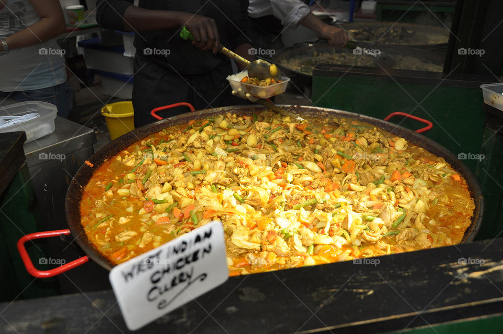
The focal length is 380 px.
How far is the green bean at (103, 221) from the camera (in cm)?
178.0
